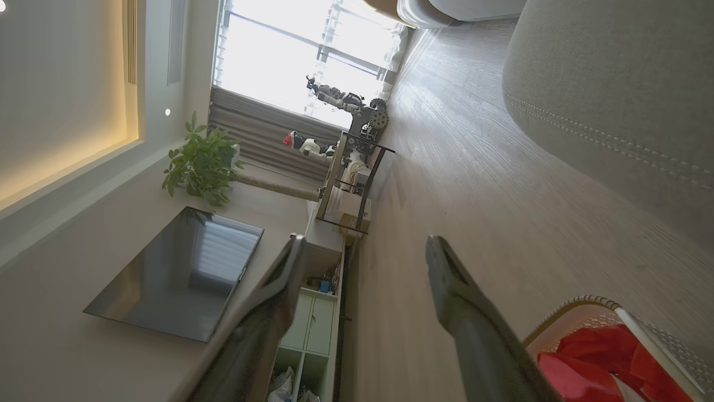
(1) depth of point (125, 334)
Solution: 2.00 m
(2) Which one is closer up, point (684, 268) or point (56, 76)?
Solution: point (684, 268)
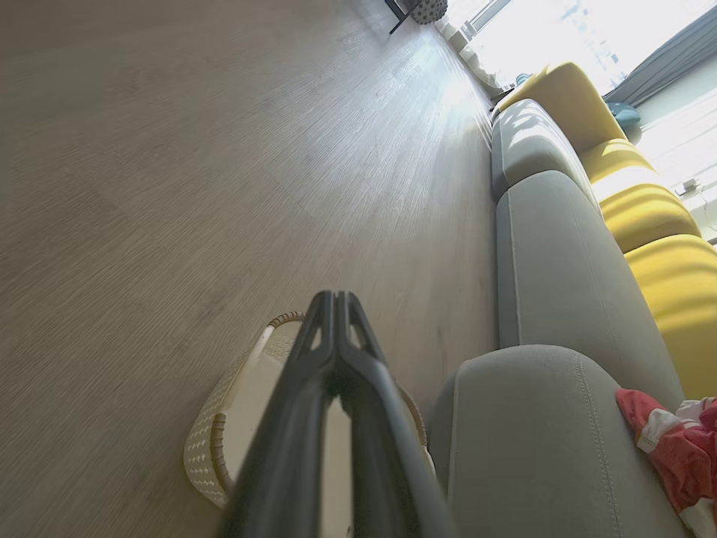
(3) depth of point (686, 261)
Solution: 1.55 m
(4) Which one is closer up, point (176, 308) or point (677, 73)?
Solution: point (176, 308)
